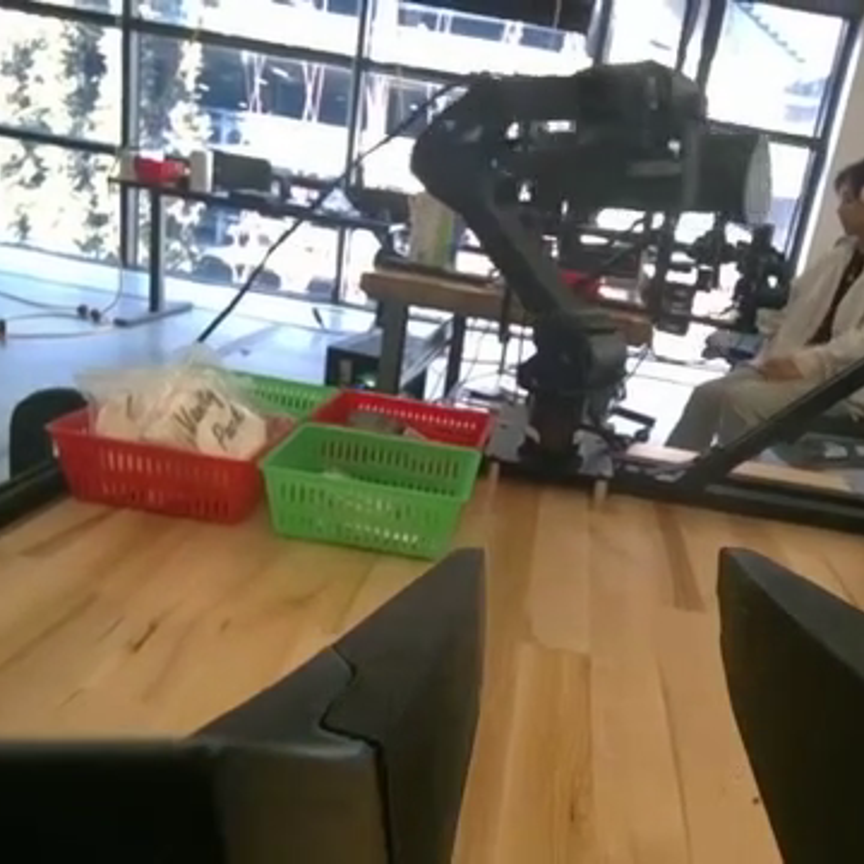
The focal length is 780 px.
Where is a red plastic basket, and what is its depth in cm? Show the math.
Pixel: (433, 418)
Edges: (325, 404), (491, 431)
Apparent size = sqrt((491 - 325)^2 + (431 - 404)^2) = 168 px
Physical size: about 15.8 cm
Depth = focal length * physical size / apparent size = 780 * 15.8 / 168 = 73.4 cm
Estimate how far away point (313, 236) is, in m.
4.146
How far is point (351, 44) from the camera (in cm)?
389.2
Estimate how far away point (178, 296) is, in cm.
431.3
